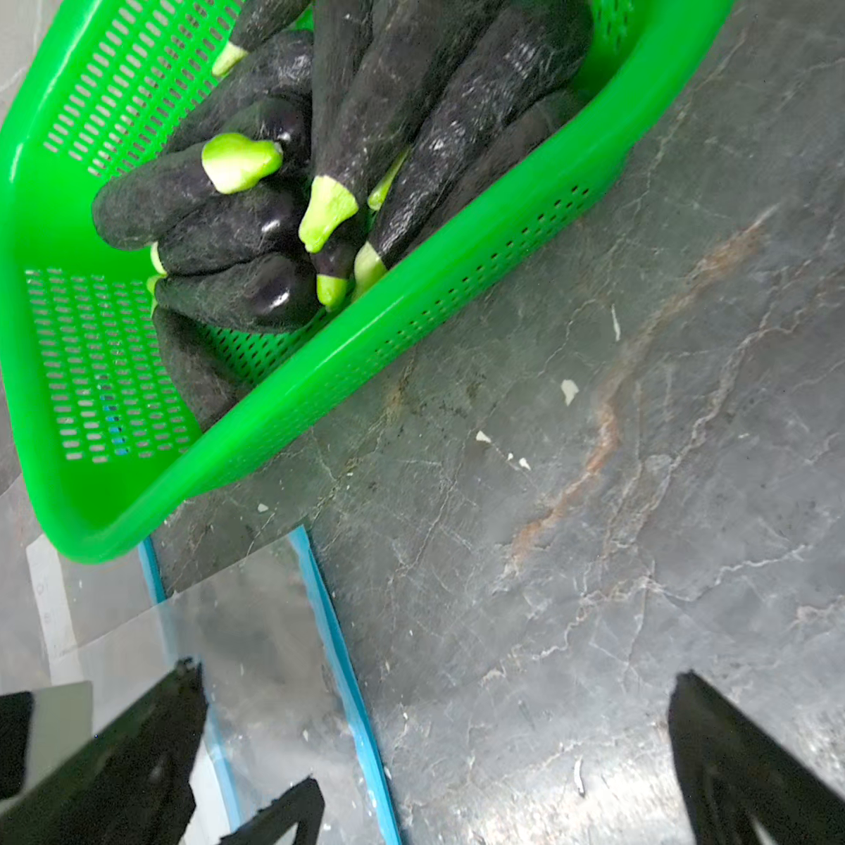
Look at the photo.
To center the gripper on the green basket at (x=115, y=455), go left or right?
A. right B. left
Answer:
B. left
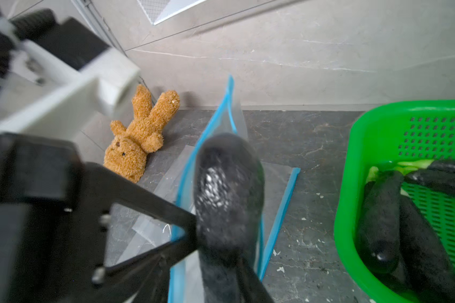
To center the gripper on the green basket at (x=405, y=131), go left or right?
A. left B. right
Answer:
B. right
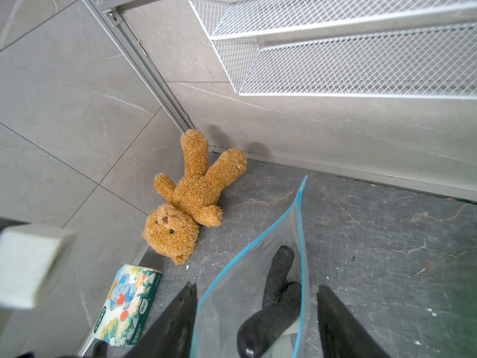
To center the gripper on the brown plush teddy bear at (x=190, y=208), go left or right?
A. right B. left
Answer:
B. left
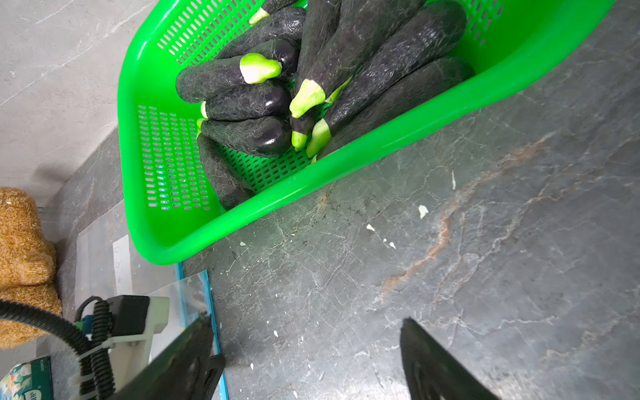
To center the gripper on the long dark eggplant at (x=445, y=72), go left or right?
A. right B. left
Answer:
A. right
